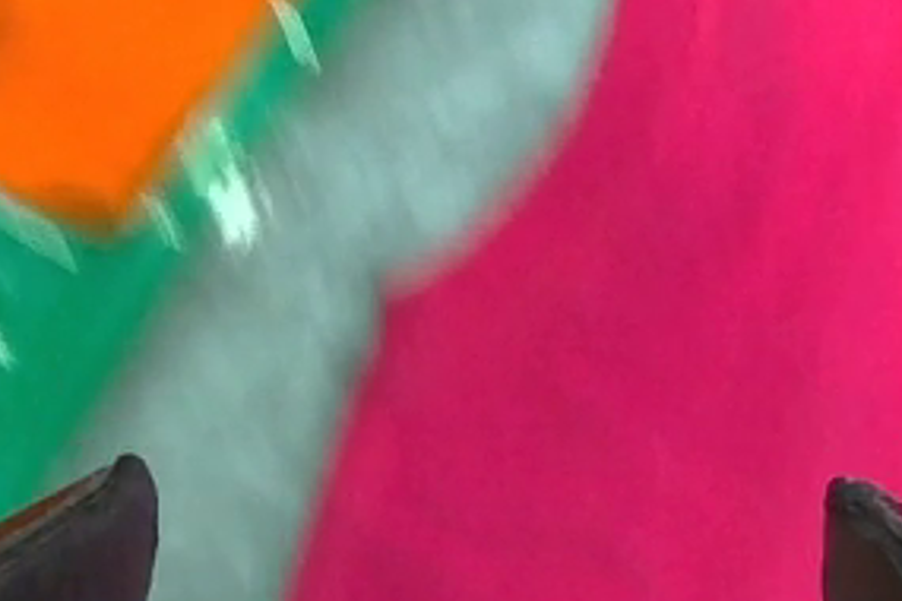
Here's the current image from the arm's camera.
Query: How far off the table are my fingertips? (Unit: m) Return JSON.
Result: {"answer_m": 0.167}
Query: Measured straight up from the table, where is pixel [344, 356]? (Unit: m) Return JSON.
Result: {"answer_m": 0.000}
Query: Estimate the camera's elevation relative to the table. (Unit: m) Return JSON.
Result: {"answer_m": 0.310}
